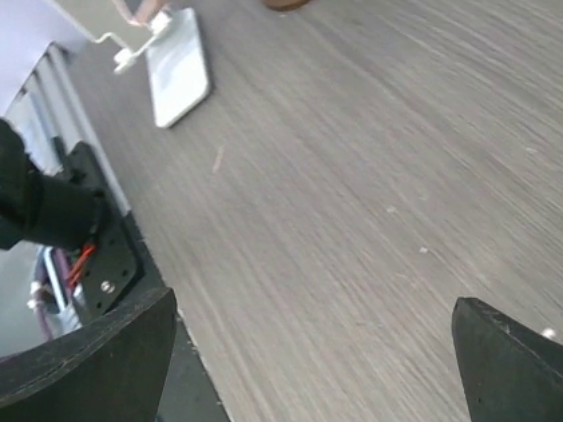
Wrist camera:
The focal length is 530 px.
Work out how far the point at (159, 281) is from the point at (429, 194). (Unit: cm) Answer: roughly 23.6 centimetres
Work out how far the point at (359, 126) is from the point at (59, 246). (Unit: cm) Answer: roughly 29.4 centimetres
Work out how far the point at (546, 414) is from the point at (66, 355). (Unit: cm) Answer: roughly 8.4 centimetres
